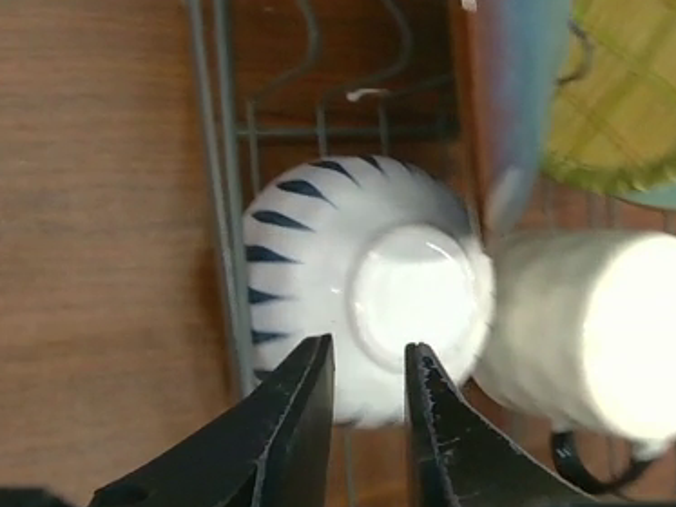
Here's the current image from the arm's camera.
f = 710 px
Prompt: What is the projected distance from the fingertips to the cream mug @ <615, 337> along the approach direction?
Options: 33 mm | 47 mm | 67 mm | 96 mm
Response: 67 mm

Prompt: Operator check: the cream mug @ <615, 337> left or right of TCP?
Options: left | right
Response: right

